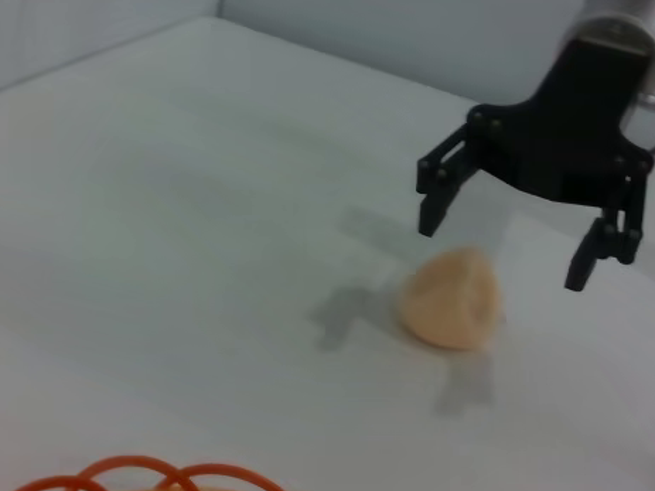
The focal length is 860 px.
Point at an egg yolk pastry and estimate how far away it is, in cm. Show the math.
Pixel: (450, 297)
Edges: (440, 347), (460, 248)
Size in pixels = sqrt((460 - 440)^2 + (347 - 248)^2) = 101 px
Physical size ≈ 5.5 cm
Depth = focal length * physical size / size in pixels = 860 * 5.5 / 101 = 46.8 cm
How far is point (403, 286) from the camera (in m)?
0.487
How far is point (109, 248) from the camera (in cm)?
45.6
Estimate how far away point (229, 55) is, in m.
0.789
